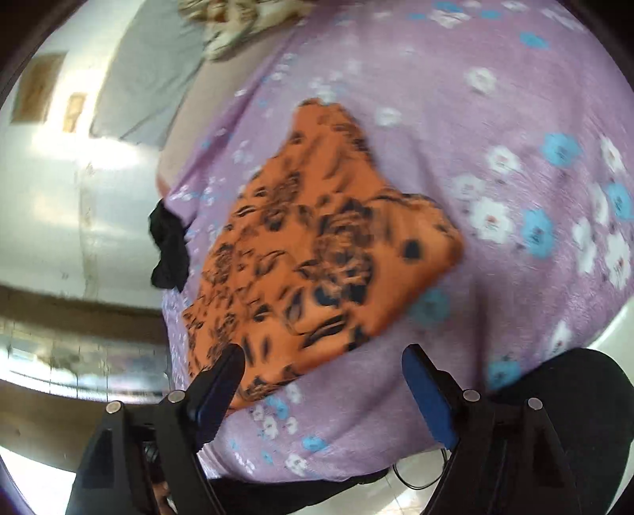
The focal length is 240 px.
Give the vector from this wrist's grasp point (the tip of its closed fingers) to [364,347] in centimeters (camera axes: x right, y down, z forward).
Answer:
(3.0, 1.2, 3.7)

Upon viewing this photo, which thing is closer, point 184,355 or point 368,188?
point 368,188

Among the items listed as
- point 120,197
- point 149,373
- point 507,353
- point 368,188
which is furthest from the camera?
point 149,373

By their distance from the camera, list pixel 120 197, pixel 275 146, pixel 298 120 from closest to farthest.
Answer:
pixel 298 120 < pixel 275 146 < pixel 120 197

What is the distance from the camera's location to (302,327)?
0.591 ft

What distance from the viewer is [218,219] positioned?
0.516 metres

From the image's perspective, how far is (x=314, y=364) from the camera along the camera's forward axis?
181mm

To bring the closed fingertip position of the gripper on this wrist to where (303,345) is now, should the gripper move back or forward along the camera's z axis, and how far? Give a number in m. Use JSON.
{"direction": "forward", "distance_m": 0.048}

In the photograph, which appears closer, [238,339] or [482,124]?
[482,124]

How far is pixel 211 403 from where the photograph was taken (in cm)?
7.2

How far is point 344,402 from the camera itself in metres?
0.169

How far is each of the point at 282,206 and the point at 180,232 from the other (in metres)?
0.652

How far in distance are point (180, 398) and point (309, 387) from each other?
0.493 feet

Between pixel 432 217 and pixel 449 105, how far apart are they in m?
0.105

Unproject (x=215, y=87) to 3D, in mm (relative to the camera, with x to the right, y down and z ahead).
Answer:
(-285, -519, 465)

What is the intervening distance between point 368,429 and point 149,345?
4.749 feet

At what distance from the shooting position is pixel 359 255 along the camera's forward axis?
0.151m

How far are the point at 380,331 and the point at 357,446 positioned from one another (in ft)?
0.332

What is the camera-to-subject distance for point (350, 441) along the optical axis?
6.49 inches

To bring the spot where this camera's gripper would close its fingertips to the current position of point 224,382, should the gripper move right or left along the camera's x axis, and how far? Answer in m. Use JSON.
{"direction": "left", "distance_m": 0.039}

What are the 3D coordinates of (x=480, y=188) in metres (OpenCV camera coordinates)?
(0.095, -0.053, 0.115)

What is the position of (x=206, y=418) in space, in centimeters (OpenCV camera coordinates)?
(-3.9, 4.7, 6.6)

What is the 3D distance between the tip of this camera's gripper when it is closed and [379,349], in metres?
0.049

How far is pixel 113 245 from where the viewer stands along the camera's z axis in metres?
0.953

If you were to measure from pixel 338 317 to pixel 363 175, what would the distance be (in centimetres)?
9.8

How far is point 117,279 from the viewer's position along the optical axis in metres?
1.108

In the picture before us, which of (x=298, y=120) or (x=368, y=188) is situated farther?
(x=298, y=120)
